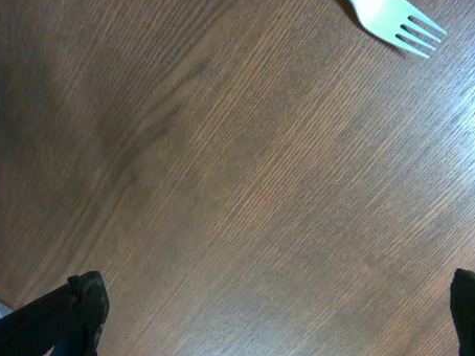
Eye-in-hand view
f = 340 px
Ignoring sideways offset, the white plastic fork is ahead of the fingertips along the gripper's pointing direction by 15 cm.
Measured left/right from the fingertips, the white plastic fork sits 7 cm to the right.
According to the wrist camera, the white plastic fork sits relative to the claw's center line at 7 cm up.
